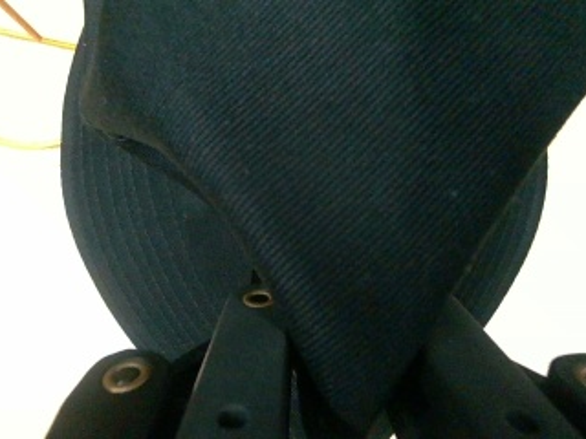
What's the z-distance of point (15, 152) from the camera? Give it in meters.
0.270 meters

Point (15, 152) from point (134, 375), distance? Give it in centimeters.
27.7 centimeters

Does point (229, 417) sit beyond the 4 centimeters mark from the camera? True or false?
True

